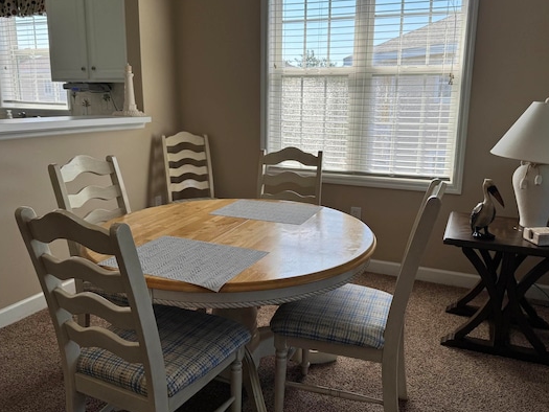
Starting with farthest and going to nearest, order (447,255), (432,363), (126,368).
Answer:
(447,255) → (432,363) → (126,368)

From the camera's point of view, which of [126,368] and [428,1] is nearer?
[126,368]

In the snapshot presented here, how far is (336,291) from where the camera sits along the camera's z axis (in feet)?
6.07

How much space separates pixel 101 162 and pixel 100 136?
0.86 meters

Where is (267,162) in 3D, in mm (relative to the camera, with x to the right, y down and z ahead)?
(-43, -258, 2684)

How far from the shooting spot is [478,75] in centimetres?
289

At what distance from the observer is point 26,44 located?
4975 millimetres

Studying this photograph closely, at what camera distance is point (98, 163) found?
2.26m

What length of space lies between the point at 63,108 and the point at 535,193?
4.60 meters

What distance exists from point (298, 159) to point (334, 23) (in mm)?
1208

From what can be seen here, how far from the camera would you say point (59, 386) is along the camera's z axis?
2.05 m

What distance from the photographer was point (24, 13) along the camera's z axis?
465 centimetres

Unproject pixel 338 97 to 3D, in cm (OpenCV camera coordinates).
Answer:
(47, -80, 332)

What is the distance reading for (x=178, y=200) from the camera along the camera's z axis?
152 inches

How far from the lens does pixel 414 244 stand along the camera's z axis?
1.40 metres

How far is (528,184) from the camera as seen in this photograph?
2277 mm

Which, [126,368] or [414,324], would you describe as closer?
[126,368]

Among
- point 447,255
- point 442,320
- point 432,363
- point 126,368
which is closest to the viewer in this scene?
point 126,368

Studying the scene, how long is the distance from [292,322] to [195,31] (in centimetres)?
282

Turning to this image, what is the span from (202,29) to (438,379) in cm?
300

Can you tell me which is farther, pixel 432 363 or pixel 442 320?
pixel 442 320

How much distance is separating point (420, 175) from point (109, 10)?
3075mm

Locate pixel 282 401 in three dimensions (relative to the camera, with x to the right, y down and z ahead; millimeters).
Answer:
(31, 719, 1705)
